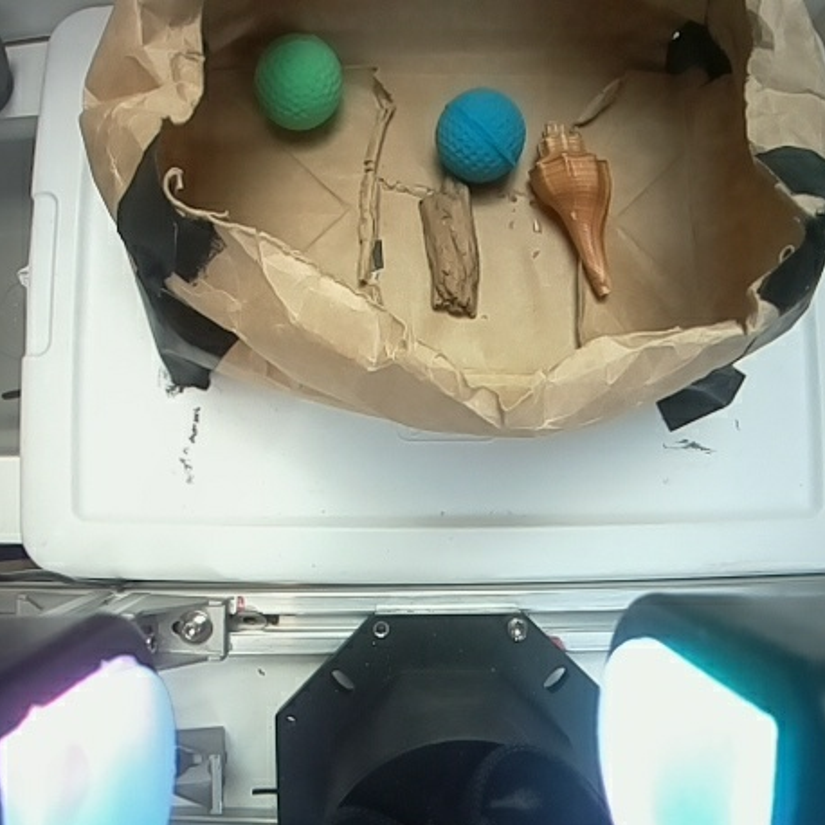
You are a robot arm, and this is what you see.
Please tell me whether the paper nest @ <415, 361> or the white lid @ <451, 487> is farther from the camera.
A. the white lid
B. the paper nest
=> A.
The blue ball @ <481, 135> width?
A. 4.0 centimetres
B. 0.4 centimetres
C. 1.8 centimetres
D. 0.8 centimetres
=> A.
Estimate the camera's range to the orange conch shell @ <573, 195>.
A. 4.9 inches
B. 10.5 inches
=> B.
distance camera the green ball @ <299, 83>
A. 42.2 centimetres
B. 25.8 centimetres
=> B.
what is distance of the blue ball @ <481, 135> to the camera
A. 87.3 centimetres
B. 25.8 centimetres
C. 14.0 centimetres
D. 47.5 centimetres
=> B.
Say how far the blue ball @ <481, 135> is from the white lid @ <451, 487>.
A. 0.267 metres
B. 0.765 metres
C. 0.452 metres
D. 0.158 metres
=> D.
